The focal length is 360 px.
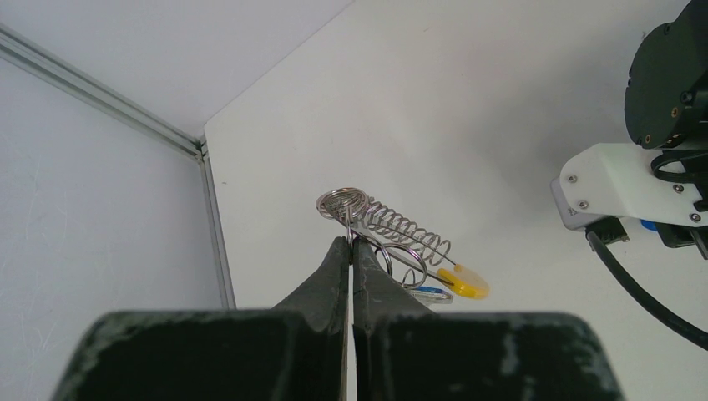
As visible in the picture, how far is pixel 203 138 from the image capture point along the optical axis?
75.7cm

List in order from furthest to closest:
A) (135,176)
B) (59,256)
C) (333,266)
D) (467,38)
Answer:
(135,176), (467,38), (59,256), (333,266)

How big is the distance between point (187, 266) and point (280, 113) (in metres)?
0.30

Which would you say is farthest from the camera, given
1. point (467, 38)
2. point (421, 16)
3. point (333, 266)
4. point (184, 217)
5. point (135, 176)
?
point (184, 217)

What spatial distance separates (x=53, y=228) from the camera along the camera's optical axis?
1.436ft

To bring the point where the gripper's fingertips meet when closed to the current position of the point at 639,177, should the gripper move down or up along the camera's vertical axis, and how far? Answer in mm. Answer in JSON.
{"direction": "up", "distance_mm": 33}

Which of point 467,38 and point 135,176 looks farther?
point 135,176

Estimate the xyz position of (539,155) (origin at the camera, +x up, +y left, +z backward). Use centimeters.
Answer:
(5.3, -20.2, -39.6)

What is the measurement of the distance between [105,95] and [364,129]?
0.46 meters

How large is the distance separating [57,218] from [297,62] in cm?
44.6

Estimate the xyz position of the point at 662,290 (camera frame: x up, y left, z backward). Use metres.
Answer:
(-0.074, -0.262, -0.306)

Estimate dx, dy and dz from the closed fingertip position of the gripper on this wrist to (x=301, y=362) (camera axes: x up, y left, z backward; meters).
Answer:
(0.001, 0.004, 0.112)

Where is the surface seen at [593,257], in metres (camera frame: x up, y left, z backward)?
(-0.051, -0.224, -0.338)

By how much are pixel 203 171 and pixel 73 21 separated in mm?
317

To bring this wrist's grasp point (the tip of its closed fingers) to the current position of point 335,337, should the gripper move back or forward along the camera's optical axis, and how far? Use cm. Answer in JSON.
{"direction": "back", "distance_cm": 10.5}

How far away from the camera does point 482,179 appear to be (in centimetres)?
41.9

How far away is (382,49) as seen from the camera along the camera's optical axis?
573 mm

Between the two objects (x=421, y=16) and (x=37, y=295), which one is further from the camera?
(x=421, y=16)

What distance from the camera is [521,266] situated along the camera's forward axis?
36.6 centimetres

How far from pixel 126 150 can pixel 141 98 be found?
0.358 ft

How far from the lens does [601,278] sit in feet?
1.08

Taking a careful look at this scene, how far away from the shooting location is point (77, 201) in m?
0.49

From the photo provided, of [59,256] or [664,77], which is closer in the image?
[664,77]

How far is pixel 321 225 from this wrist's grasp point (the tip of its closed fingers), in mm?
361

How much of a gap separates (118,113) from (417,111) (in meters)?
0.53

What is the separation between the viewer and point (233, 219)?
0.60 m

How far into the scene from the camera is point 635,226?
33.0 cm
